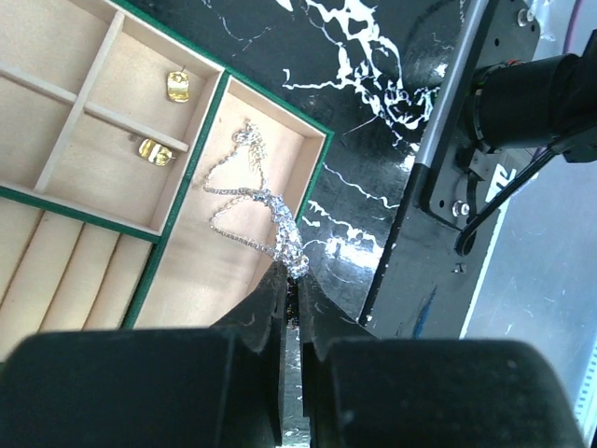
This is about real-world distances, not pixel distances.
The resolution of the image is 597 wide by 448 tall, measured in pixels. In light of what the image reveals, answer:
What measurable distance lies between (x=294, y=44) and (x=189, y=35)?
0.061m

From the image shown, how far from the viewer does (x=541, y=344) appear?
0.430m

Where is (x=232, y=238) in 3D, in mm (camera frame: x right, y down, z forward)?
(-37, 6, 203)

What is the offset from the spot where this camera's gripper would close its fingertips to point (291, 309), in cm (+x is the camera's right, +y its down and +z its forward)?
(0.0, 0.2, -5.4)

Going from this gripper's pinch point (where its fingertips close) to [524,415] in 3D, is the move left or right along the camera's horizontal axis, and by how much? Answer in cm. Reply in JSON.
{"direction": "right", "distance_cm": 2.1}

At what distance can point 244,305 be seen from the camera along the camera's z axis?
0.318 feet

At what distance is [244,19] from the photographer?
0.635 ft

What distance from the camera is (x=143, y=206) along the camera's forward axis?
174 millimetres

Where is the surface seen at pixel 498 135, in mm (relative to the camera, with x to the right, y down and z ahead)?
(150, -69, 271)

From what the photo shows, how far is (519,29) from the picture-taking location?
0.305 metres

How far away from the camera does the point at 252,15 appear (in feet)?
0.642

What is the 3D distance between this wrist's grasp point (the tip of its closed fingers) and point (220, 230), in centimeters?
6.7

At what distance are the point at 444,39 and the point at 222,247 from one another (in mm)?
230

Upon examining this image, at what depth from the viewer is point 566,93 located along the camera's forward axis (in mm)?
221

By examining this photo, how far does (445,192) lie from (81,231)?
0.245 m

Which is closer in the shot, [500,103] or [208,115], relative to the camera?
[208,115]

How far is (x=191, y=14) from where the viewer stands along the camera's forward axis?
0.180 meters

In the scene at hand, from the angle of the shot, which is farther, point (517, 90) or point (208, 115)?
point (517, 90)

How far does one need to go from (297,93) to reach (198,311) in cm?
13.8

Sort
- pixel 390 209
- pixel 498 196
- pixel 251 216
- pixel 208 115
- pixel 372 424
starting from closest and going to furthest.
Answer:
1. pixel 372 424
2. pixel 208 115
3. pixel 251 216
4. pixel 498 196
5. pixel 390 209

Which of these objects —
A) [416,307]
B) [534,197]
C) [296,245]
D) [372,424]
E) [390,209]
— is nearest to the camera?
[372,424]

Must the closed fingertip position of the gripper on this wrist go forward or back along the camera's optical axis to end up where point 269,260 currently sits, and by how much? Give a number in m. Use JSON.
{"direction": "forward", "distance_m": 0.060}

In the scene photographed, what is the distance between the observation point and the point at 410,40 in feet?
0.846

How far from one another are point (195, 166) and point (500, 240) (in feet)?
1.004

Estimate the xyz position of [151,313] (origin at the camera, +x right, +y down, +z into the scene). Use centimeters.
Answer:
(-7.5, 4.3, 18.3)

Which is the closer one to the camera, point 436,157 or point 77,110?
point 77,110

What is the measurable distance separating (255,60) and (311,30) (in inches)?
1.70
